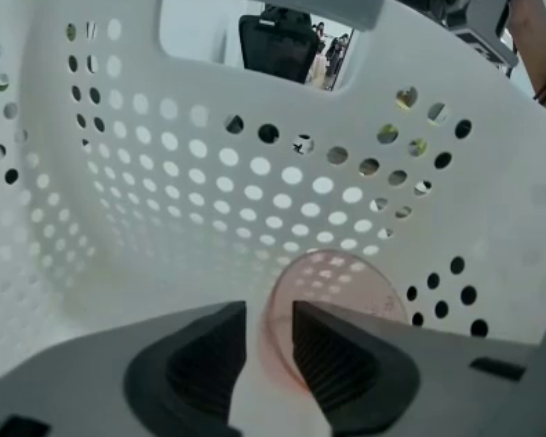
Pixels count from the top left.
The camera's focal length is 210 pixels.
Camera-to-basket wall at (170, 168) range? Answer in m. Just the number.
0.102

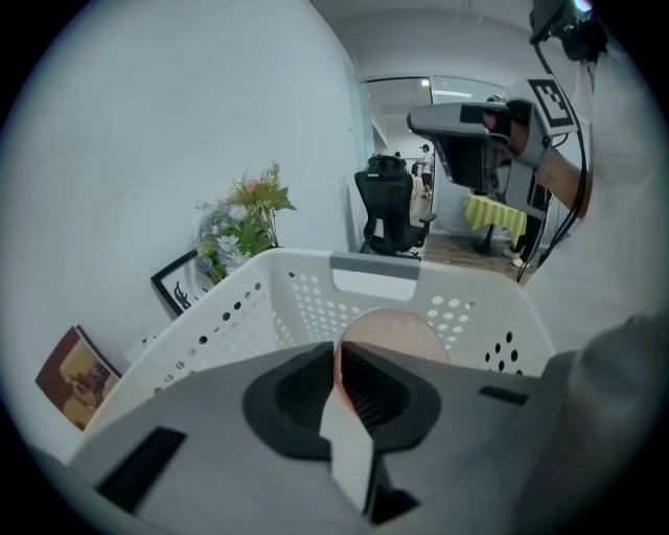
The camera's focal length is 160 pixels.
Camera-to-point at (347, 214) range? Answer in m. Just the number.
1.039

